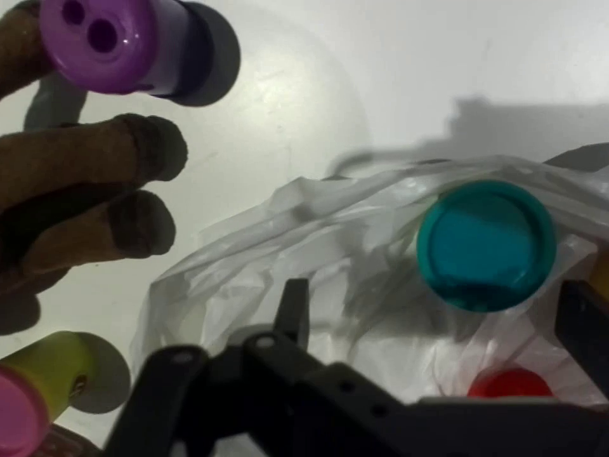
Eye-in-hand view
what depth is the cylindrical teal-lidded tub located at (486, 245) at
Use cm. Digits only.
17.9
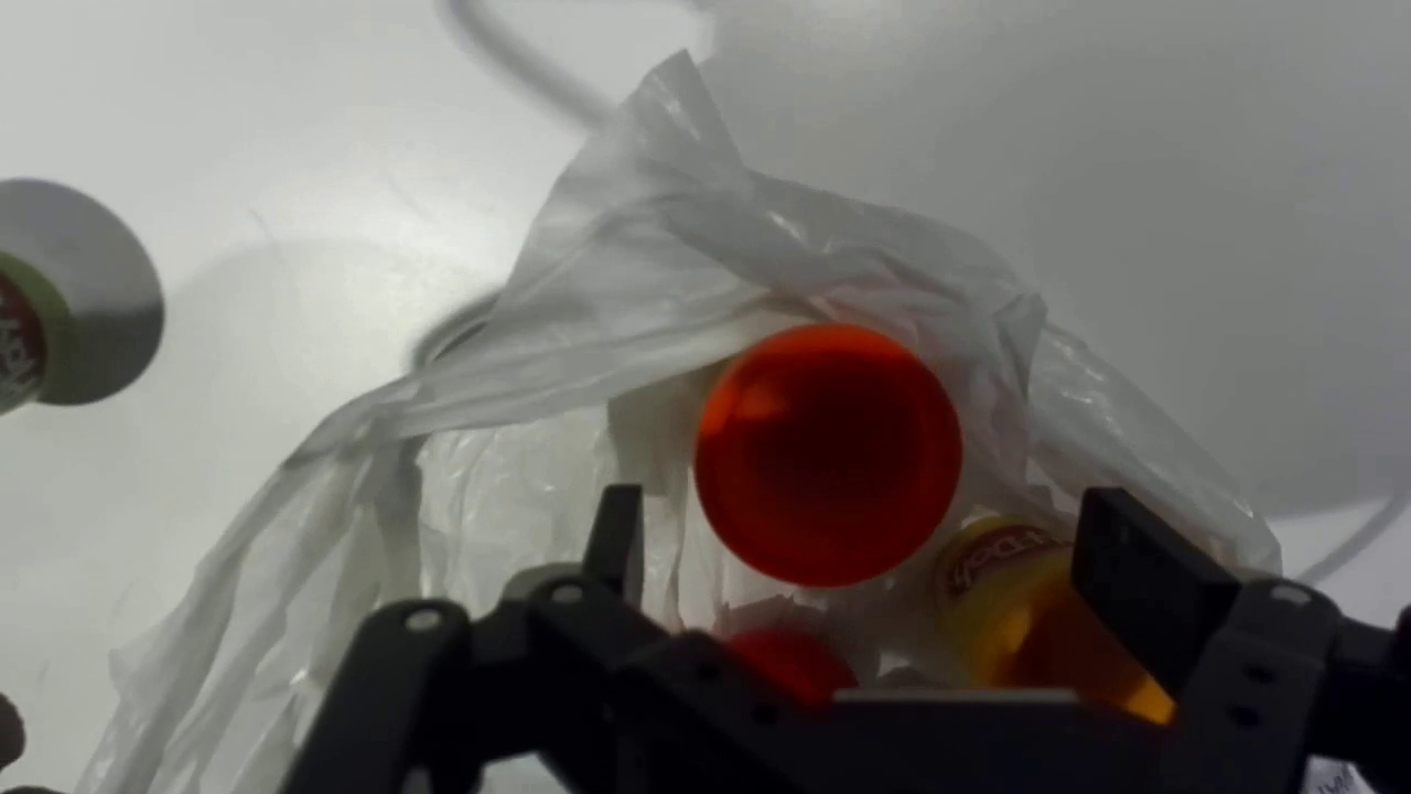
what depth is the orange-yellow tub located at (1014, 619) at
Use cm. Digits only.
17.4
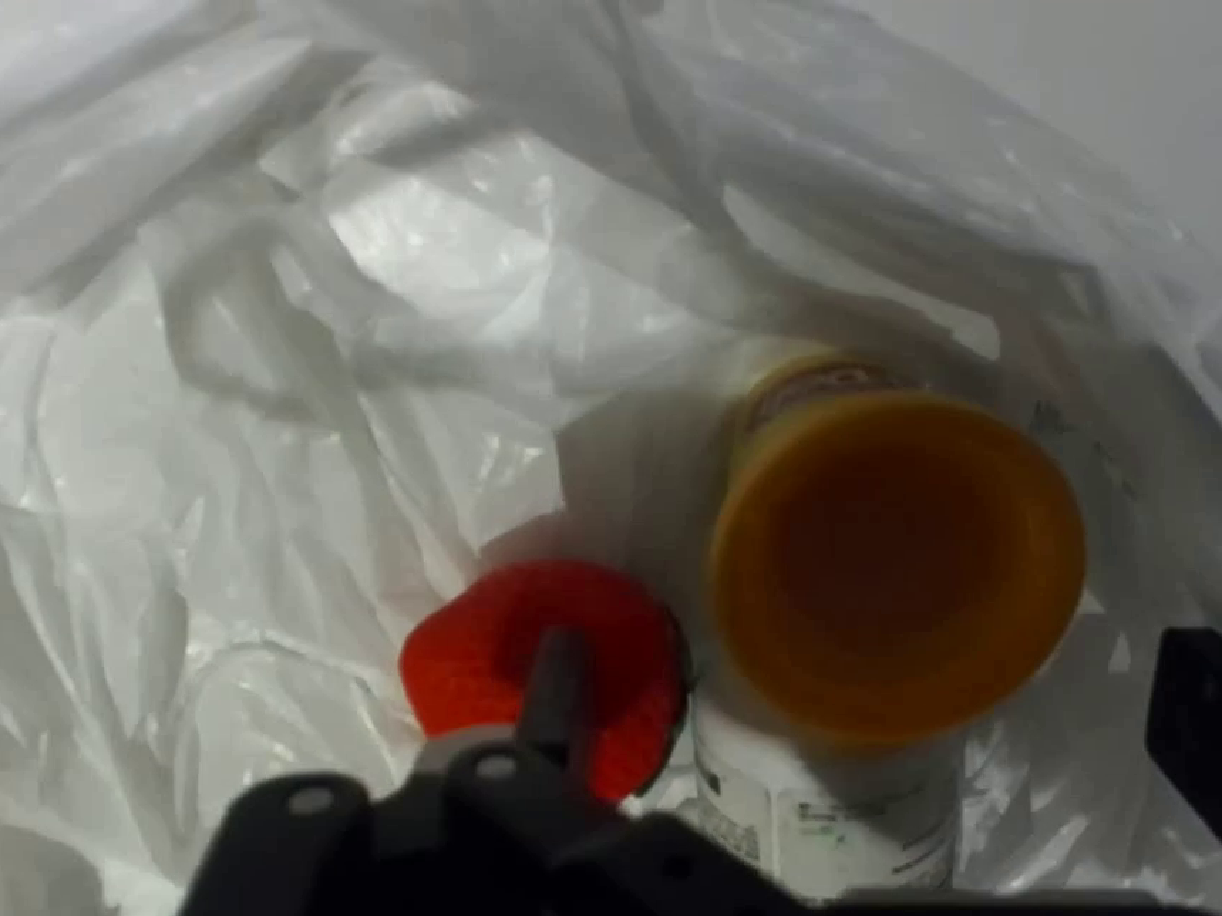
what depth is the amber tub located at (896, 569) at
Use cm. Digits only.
14.1
